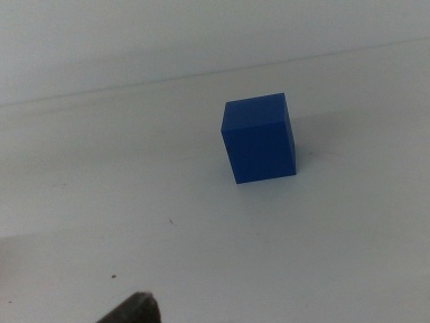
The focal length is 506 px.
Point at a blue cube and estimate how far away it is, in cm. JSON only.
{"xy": [261, 138], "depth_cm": 39.8}
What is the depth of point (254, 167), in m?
0.415
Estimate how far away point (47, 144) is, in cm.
55.2
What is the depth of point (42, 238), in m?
0.407
